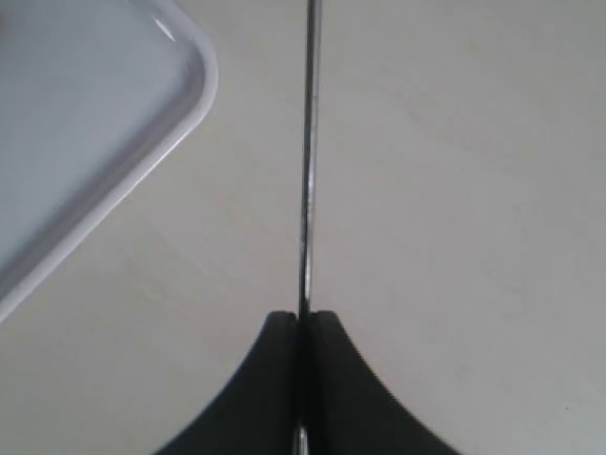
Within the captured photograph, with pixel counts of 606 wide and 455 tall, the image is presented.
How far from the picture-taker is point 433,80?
25.3cm

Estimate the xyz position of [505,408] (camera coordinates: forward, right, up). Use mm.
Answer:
(252, 96, -85)

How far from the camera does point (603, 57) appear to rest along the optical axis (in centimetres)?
25.4

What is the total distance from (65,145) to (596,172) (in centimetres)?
25.6

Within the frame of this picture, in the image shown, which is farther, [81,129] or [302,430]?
[81,129]

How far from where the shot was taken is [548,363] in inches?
9.93

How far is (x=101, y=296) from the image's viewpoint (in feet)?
0.820

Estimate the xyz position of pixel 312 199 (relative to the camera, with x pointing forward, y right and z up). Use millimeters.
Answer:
(250, 5, 14)

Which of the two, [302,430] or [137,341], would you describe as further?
[137,341]

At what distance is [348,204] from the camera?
252 mm

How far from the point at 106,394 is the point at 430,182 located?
184mm

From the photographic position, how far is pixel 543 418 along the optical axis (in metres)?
0.252

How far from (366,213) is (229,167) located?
2.76 inches

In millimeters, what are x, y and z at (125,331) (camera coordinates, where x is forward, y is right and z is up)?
(250, -84, -49)

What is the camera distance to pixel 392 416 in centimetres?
7.7

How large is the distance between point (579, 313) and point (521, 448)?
0.069 meters

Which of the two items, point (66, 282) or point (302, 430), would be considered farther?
point (66, 282)

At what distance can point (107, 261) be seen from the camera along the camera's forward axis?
0.821ft

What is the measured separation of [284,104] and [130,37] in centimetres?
8.1

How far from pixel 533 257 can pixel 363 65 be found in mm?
124

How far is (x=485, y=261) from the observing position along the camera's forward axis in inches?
9.94
